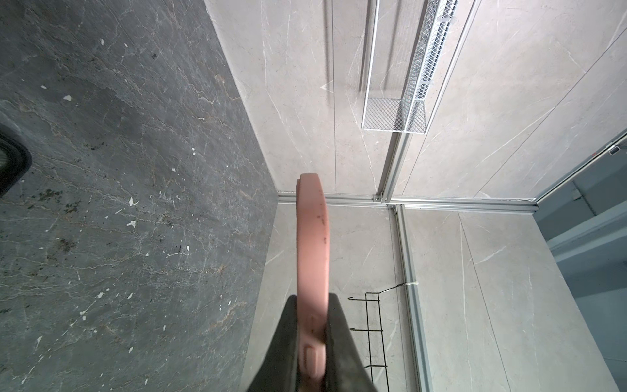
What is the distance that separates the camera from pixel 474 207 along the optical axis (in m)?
0.812

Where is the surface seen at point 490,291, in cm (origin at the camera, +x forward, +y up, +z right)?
(67.2, -30.4, 54.4)

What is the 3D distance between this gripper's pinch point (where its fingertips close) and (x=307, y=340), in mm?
19

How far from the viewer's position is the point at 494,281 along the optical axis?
687mm

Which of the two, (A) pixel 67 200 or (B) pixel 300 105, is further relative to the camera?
(B) pixel 300 105

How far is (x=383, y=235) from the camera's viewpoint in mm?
804

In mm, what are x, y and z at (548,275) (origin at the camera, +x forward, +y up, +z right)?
(681, -262, 731)

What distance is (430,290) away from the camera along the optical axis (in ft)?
2.257

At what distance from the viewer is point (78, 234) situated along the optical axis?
8.23 inches

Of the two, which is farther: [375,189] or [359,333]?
[375,189]

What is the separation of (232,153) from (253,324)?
50.9 cm

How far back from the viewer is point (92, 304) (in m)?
0.222

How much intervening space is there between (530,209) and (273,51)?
0.985 metres

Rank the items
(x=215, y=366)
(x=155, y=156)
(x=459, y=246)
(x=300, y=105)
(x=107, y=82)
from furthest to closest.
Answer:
(x=459, y=246) > (x=300, y=105) > (x=215, y=366) > (x=155, y=156) > (x=107, y=82)

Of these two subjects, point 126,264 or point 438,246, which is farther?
point 438,246

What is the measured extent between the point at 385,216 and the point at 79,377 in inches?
31.91

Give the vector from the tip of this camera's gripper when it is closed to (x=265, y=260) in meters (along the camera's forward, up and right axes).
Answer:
(0.640, -0.181, -0.157)

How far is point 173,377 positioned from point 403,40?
67.5 cm

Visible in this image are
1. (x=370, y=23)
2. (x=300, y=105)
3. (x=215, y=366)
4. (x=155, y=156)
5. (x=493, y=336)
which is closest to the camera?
(x=155, y=156)

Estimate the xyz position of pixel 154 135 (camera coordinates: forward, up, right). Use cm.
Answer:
(29.1, 6.2, -21.0)

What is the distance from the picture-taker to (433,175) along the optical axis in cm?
73.2

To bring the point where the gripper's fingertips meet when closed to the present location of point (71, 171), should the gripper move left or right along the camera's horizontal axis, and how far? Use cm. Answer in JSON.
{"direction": "left", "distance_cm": 22.2}

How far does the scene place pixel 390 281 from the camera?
2.353 feet

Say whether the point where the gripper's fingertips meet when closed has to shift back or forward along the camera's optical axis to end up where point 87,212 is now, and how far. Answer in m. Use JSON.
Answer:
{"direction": "forward", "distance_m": 0.121}

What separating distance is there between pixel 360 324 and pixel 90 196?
2.248ft

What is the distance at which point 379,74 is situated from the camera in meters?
0.491

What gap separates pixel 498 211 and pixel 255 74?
3.030 ft
